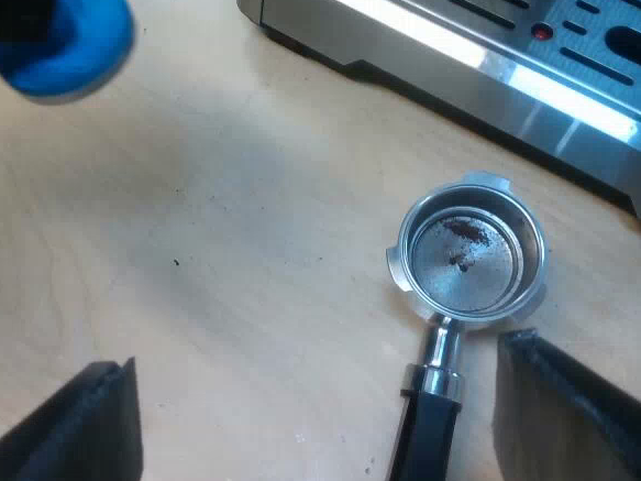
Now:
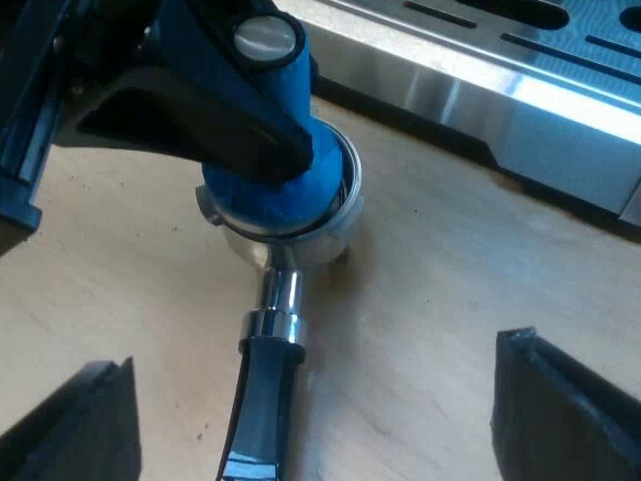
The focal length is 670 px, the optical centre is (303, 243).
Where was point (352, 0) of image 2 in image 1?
[507, 42]
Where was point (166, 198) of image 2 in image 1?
[308, 226]
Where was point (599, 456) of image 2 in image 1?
on the gripper
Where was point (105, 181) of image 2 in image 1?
[245, 205]
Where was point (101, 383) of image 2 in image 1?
on the gripper
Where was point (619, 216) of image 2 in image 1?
out of view
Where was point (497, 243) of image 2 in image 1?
[629, 289]
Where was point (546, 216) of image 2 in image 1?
out of view
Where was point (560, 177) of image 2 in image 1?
out of view
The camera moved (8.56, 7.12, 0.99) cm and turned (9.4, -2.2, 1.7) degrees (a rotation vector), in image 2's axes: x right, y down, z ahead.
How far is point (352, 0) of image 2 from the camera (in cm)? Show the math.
Same point in image 1: (507, 42)
Lens distortion: small
Without the rotation = (507, 42) rotated by (-9.4, 2.2, -1.7) degrees = (523, 149)
Disparity in x = 523 - 352 = 171 px
Pixels from centre = 523 - 303 = 220 px
Depth = (focal length × move right - pixels from centre × move ahead) / disparity = (670 × 8.56 - 220 × 0.99) / 171 = (5735.2 - 217.8) / 171 = 5517.4 / 171 = 32.3 cm
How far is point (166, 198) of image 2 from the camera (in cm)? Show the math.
Same point in image 1: (308, 226)
Lens distortion: small
Without the rotation = (308, 226) rotated by (-9.4, 2.2, -1.7) degrees = (335, 336)
Disparity in x = 335 - 166 = 169 px
Pixels from centre = 335 - 303 = 32 px
Depth = (focal length × move right - pixels from centre × move ahead) / disparity = (670 × 8.56 - 32 × 0.99) / 169 = (5735.2 - 31.68) / 169 = 5703.52 / 169 = 33.7 cm
